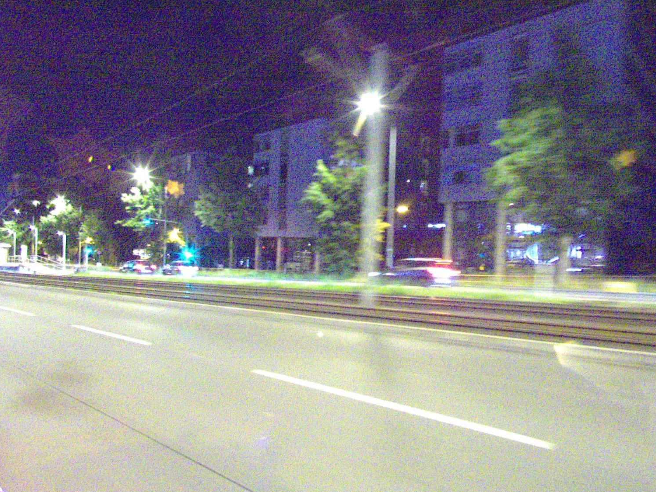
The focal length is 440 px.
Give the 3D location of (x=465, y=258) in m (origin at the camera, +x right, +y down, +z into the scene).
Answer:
(12.58, 1.15, 40.43)

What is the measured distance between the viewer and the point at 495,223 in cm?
3829

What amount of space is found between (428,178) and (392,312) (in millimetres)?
62647

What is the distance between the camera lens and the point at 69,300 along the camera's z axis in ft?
47.7

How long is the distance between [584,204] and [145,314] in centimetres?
2129

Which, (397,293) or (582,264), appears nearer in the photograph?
(397,293)

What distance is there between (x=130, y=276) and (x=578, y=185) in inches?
1093

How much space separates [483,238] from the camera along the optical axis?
38.9m

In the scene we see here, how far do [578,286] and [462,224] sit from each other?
18.3 m

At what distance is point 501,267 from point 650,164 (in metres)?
17.6

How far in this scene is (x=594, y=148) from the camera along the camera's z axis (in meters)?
21.6

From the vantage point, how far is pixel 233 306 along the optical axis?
12041 millimetres

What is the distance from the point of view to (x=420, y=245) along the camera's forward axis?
50.9 meters

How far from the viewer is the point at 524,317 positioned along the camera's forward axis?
32.7 feet

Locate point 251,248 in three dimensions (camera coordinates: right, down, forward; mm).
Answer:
(-13670, 408, 77424)

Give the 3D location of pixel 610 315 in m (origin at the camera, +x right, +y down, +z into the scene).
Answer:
(6.05, 1.44, 9.54)

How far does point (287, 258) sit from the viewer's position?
217 feet

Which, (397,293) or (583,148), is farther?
(583,148)

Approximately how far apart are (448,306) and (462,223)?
30.1m

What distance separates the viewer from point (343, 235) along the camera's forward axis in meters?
32.5

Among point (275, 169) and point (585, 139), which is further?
point (275, 169)

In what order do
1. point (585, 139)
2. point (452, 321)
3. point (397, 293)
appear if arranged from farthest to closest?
point (585, 139), point (397, 293), point (452, 321)

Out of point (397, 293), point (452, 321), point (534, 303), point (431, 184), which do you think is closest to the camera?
point (452, 321)
